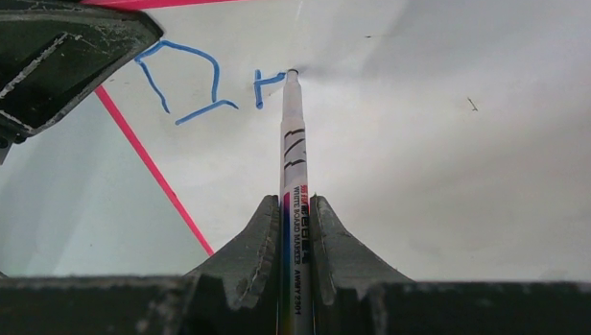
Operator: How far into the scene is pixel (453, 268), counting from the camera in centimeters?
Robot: Approximately 35.0 cm
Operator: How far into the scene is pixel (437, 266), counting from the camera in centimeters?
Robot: Approximately 34.8 cm
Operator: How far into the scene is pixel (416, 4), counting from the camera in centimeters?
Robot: Approximately 16.1 cm
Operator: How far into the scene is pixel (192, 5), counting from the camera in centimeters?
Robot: Approximately 16.9 cm
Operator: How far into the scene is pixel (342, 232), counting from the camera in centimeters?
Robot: Approximately 10.5 cm
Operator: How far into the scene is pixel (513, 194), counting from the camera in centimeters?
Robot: Approximately 26.1 cm
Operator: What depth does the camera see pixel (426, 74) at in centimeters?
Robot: Approximately 19.0 cm
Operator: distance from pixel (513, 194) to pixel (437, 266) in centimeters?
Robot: Approximately 11.1 cm
